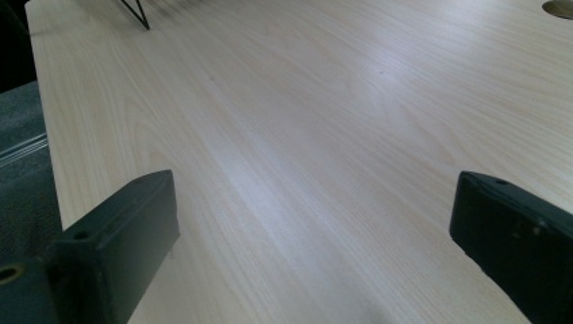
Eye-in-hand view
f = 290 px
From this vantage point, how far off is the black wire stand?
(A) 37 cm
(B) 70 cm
A
